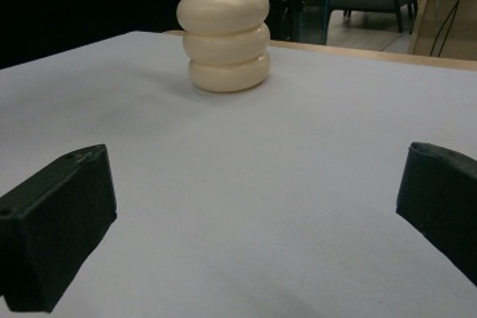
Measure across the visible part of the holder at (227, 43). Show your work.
Actual size ≈ 9.6 cm
Opposite edges: (183, 46), (268, 46)
Size in pixels = 268 - 183 = 85 px
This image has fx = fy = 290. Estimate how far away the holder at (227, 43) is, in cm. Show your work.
Distance from the camera = focal length * actual size / size in pixels = 290 * 9.6 / 85 = 32.8 cm
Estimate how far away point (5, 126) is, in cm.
32.9
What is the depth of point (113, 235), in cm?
18.0
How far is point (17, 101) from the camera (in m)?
0.391
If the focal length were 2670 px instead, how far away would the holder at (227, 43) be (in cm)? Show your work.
Distance from the camera = focal length * actual size / size in pixels = 2670 * 9.6 / 85 = 301.6 cm
